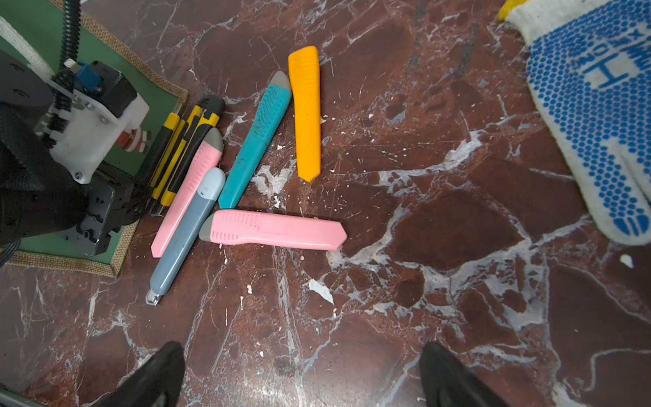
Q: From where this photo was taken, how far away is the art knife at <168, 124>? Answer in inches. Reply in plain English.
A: It's roughly 12.2 inches from the lens.
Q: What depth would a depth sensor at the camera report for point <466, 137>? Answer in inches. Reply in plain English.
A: Roughly 9.1 inches from the viewpoint.
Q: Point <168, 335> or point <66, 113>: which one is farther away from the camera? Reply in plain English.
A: That's point <168, 335>.
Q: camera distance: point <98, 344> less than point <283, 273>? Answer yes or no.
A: no
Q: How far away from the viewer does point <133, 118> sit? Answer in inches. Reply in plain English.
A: Depth: 9.1 inches.
